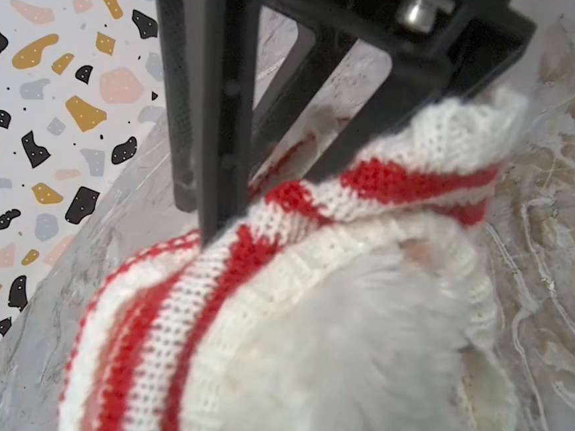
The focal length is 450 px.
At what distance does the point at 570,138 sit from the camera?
10.47 inches

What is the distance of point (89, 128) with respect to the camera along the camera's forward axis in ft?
2.167

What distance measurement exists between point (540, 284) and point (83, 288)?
500mm

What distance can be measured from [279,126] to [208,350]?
7.7cm

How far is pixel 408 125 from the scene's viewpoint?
0.096m

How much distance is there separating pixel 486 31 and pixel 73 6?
65.7cm

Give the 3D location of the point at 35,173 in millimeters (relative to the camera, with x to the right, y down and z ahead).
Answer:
(-355, -54, 636)

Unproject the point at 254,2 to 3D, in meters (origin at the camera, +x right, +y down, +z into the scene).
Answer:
(-0.005, -0.032, 0.074)

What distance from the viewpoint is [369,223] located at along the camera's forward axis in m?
0.090

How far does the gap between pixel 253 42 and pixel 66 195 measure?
0.670 m

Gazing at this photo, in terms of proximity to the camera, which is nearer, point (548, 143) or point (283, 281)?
point (283, 281)

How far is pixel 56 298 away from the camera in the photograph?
0.580 metres

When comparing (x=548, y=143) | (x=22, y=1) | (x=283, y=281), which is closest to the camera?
(x=283, y=281)

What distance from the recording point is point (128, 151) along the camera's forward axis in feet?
2.300

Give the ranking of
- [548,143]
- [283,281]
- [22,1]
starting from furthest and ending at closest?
1. [22,1]
2. [548,143]
3. [283,281]

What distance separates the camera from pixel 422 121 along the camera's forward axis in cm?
9.4

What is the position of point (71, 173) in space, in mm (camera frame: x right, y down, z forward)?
(-317, -56, 663)

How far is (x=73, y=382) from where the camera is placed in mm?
102

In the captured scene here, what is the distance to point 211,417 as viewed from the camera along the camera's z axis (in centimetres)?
8.1

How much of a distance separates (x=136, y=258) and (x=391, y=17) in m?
0.078

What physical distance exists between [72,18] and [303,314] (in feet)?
2.178
